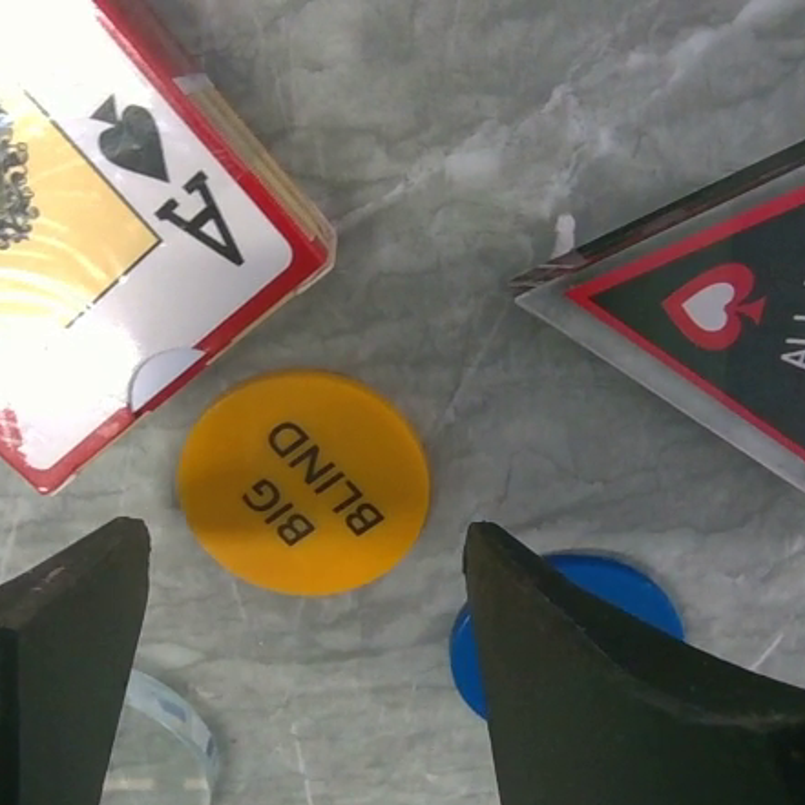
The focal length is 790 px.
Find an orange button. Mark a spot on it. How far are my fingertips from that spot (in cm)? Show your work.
Where the fingertips would meet: at (301, 534), depth ≈ 14.9 cm
Orange button: at (303, 482), depth ≈ 15.2 cm
Forward = object depth - fingertip depth = 15.2 - 14.9 = 0.3 cm
Right of the fingertips ≈ 0.0 cm
Down from the fingertips ≈ -0.9 cm
Straight-line distance = √(forward² + right² + down²) = √(0.3² + 0.0² + (-0.9)²) = 0.9 cm
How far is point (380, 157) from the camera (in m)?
0.128
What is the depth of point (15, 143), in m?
0.110
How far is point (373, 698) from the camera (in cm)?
18.1
